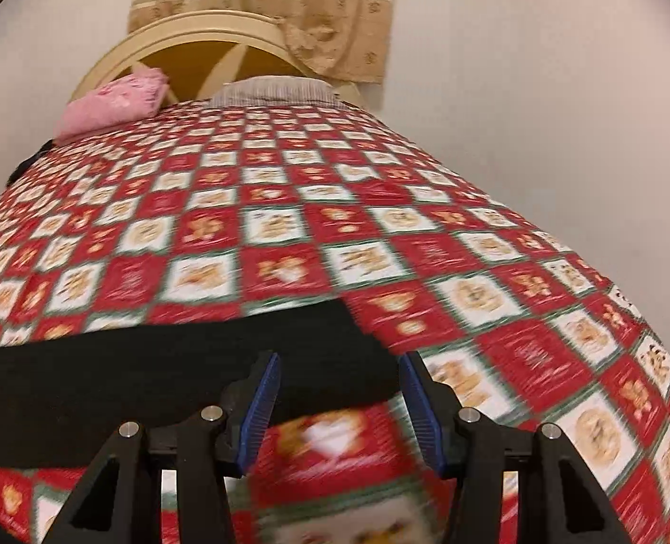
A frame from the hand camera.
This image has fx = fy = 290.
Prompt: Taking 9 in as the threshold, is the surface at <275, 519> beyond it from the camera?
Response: no

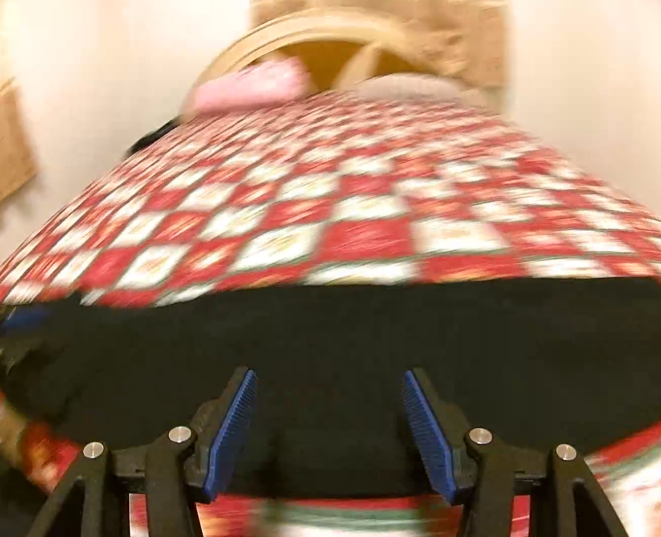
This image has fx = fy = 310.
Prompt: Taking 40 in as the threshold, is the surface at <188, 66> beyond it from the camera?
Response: yes

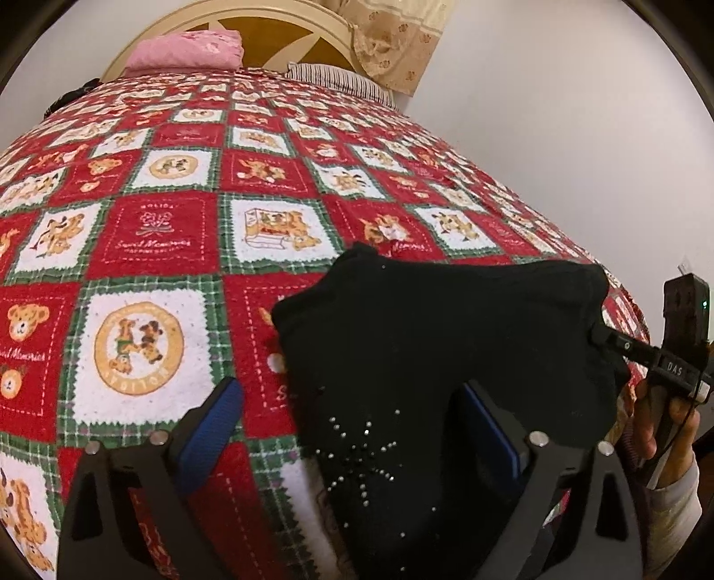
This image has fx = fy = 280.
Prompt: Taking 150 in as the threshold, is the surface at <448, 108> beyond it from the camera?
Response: no

